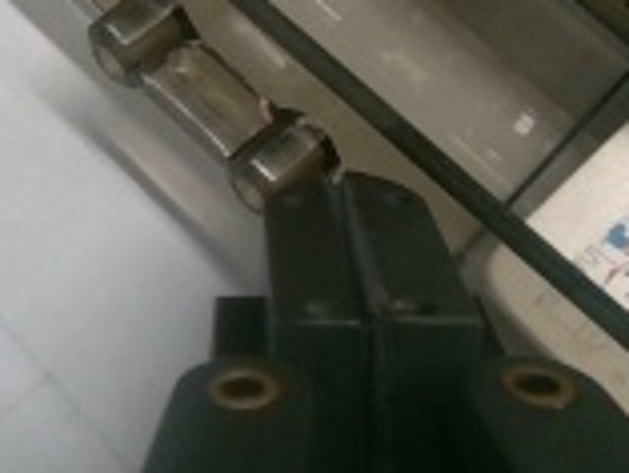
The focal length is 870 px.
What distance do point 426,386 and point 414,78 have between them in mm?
74

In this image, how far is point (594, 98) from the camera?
14.0cm

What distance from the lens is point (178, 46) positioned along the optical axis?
0.095 metres

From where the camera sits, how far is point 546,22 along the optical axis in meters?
0.145

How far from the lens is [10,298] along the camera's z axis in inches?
4.34

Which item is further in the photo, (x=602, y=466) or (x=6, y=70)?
(x=6, y=70)

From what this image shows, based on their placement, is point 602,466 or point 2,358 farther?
point 2,358

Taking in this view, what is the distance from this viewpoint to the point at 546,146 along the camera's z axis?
13.5 cm

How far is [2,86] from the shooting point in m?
0.121

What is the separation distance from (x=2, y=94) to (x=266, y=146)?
1.95 inches

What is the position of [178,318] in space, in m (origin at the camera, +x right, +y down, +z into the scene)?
(-0.018, 0.011, 0.113)

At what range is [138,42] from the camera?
93mm

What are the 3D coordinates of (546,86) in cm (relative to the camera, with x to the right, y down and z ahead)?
(3.7, -2.4, 14.0)

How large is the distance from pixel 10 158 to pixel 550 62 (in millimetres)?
85

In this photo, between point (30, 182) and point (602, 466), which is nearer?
point (602, 466)

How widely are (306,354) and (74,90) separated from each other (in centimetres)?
6.8

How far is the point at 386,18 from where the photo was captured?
13.9cm

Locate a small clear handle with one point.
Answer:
(198, 90)
